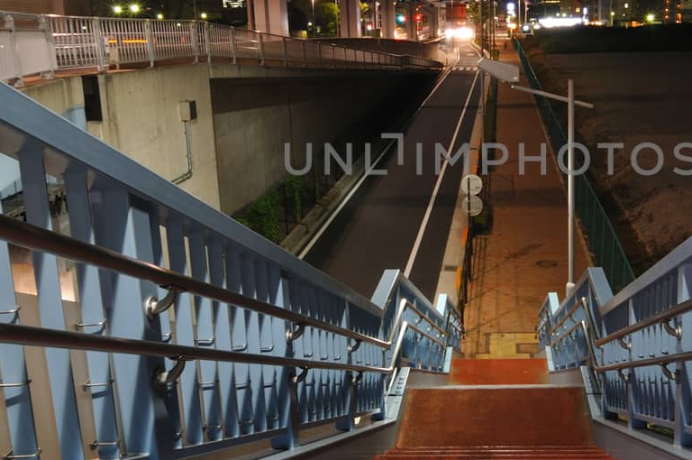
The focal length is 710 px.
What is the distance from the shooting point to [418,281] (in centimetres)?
1635

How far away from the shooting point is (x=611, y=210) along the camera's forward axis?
822 inches

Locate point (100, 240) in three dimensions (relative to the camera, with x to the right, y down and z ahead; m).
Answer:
(-0.75, 0.02, 2.47)

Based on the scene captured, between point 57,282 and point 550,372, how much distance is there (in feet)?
25.5

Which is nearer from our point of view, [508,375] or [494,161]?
[508,375]

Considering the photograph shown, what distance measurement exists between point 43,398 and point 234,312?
891 millimetres

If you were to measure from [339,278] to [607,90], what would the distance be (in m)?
38.8

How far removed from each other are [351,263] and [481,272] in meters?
3.19

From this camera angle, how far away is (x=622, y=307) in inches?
214

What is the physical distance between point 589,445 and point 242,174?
14011 mm

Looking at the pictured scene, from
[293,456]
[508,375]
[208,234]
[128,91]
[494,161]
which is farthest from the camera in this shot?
[494,161]

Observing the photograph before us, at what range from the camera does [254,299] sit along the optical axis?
10.7 feet

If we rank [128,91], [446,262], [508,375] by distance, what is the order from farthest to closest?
1. [446,262]
2. [128,91]
3. [508,375]

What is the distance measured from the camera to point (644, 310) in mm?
4850

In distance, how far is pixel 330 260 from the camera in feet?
60.0

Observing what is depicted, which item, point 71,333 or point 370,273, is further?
point 370,273

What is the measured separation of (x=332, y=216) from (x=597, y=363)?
635 inches

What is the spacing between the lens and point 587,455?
5.26 m

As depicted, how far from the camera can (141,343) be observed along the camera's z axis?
2.38 metres

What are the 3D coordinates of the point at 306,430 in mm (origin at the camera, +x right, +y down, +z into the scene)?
(-250, 1485, 5697)

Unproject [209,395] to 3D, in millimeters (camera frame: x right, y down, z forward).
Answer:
(-557, 698, 3343)

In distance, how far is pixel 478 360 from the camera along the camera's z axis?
1048 cm

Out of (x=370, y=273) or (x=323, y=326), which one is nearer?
(x=323, y=326)
